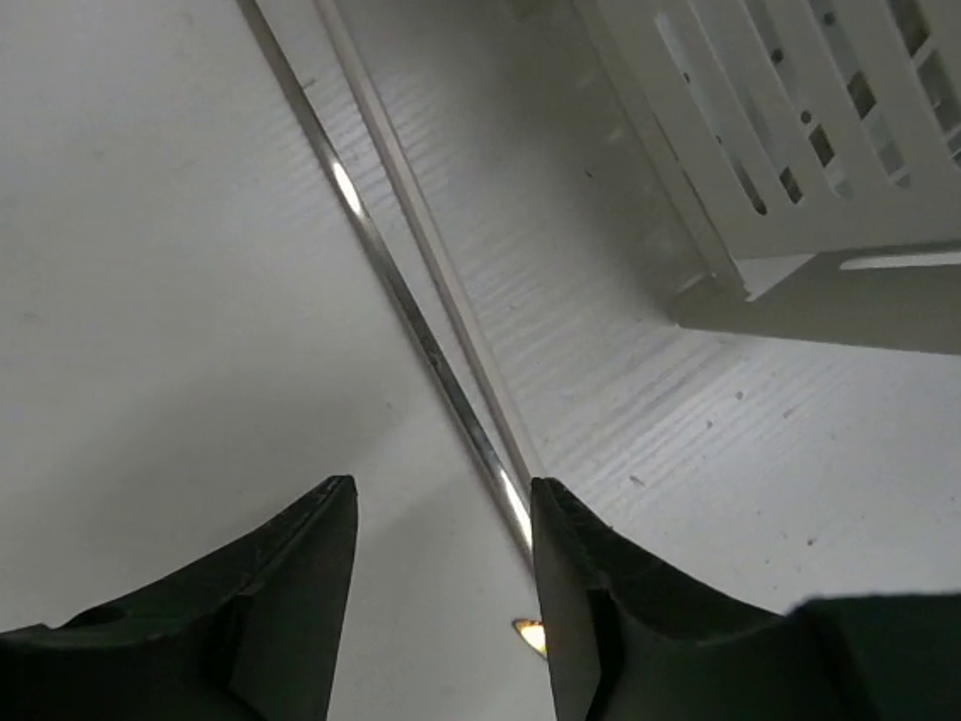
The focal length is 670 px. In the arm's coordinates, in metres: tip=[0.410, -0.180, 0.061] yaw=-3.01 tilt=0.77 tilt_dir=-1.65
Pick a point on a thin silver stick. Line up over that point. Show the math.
Thin silver stick: at (512, 501)
Going straight down, the gripper lands at: (412, 451)
Error right in the image ≈ 0.031 m
Error up in the image ≈ -0.017 m
Image right, in the arm's axes = (cos(yaw), sin(yaw)) = (cos(-3.01), sin(-3.01)) = (-0.991, -0.131)
Image up, in the arm's axes = (-sin(yaw), cos(yaw)) = (0.131, -0.991)
Move = error right * image right + error up * image up = 0.031 * (-0.991, -0.131) + (-0.017) * (0.131, -0.991) = (-0.033, 0.013) m
Goal = tip + move = (0.410, -0.180) + (-0.033, 0.013) = (0.377, -0.167) m
Distance to move = sqrt((-0.033)^2 + 0.013^2) = 0.035 m
Already lined up (within 0.02 m)? 0.035 >= 0.02, so no
